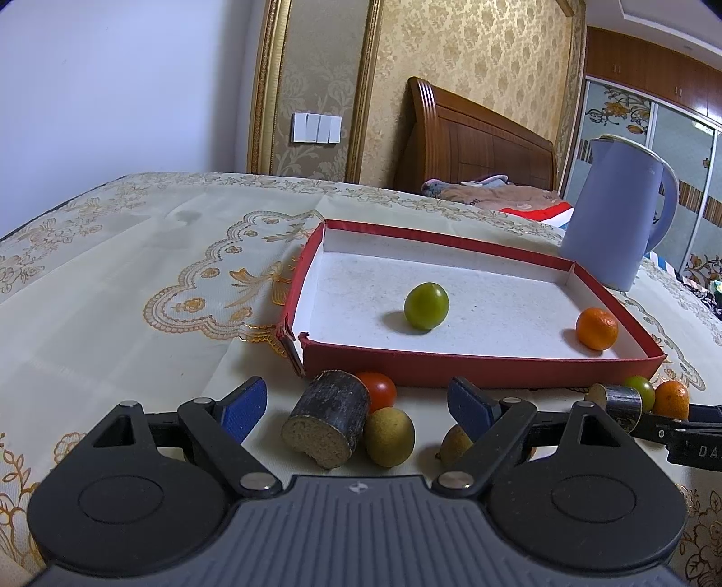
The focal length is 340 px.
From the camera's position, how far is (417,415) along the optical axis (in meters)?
0.181

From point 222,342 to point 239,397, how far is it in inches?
4.35

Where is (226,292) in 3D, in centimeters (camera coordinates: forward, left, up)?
(26.0, 10.6, 0.6)

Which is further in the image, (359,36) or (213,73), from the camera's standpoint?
(359,36)

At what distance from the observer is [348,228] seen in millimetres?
335

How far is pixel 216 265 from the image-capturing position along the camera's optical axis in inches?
11.60

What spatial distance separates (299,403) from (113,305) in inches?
7.44

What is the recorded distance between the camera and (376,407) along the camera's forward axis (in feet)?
0.543

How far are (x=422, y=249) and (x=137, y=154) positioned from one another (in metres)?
0.775

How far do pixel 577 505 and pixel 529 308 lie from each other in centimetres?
29.3

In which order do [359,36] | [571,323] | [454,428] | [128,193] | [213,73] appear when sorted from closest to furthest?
[454,428] < [571,323] < [128,193] < [213,73] < [359,36]

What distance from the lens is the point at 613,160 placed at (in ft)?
1.200

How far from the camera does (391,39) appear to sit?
955 millimetres

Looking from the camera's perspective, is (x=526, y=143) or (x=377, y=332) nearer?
(x=377, y=332)

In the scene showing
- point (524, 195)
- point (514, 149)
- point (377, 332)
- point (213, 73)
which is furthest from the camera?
point (514, 149)

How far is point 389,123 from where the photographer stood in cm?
114.7

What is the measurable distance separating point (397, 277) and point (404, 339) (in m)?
0.092

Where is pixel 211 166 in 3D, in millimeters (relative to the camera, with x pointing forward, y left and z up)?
(855, 421, 385)

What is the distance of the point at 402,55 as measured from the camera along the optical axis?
3.362ft

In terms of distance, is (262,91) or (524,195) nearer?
(262,91)

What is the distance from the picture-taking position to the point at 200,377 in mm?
180

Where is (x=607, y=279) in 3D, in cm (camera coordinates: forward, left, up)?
(41.6, -38.4, 3.2)

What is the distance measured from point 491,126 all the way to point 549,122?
1165mm
